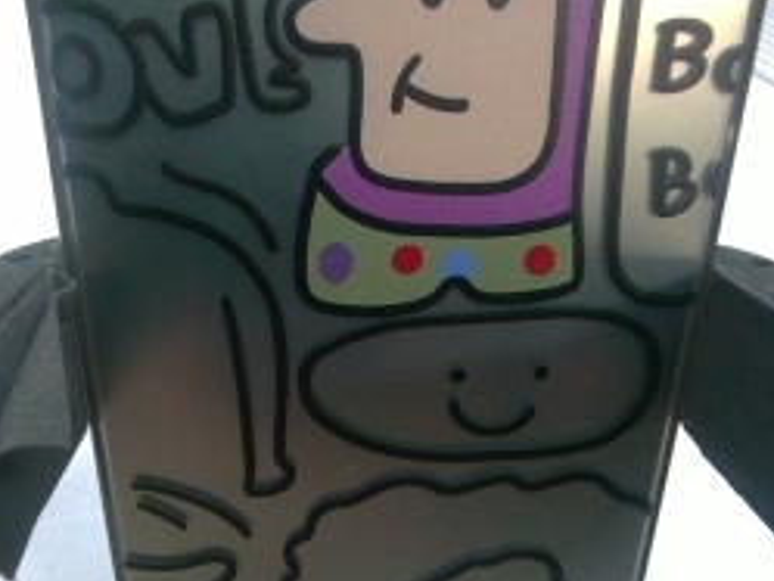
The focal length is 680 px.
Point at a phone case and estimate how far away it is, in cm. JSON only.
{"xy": [390, 138], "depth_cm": 6.9}
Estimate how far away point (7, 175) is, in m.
0.199
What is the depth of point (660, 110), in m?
0.070
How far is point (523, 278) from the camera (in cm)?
7.6
